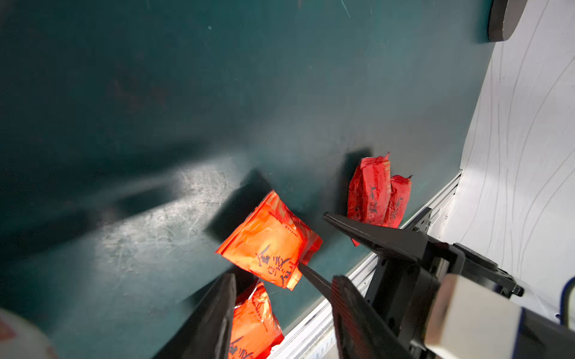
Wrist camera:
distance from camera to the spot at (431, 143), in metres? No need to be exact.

It's 0.34 m away.

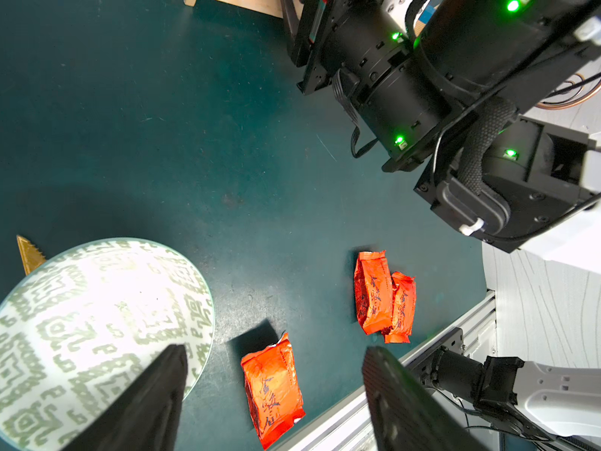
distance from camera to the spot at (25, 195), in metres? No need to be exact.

It's 0.15 m away.

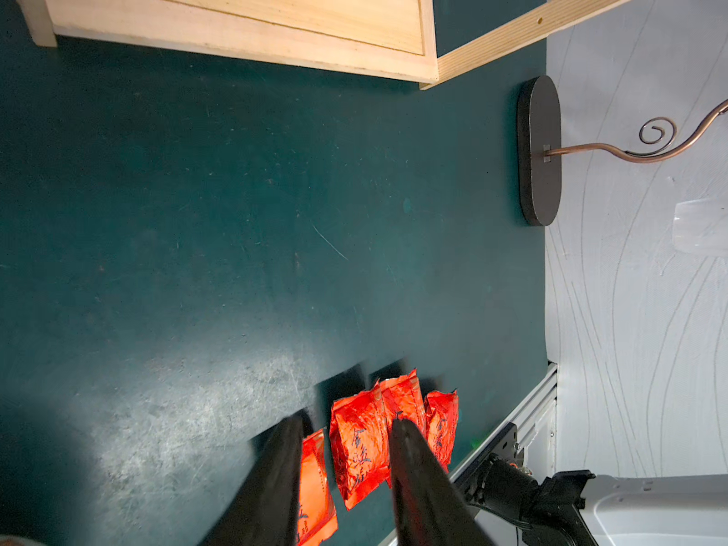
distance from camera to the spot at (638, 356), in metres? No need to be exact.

It's 0.56 m away.

